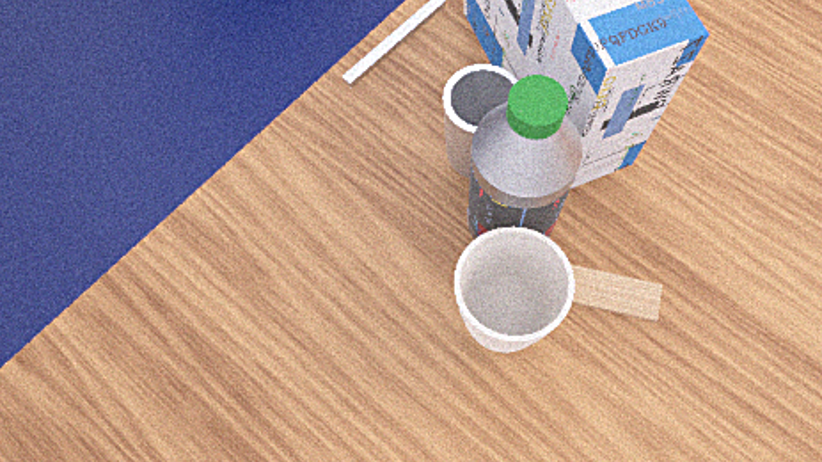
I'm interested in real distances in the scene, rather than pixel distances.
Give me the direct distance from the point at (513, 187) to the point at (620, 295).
14 centimeters
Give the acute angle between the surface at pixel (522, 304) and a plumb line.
90 deg
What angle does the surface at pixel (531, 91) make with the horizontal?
0 deg
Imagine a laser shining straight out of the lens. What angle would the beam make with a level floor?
67 deg
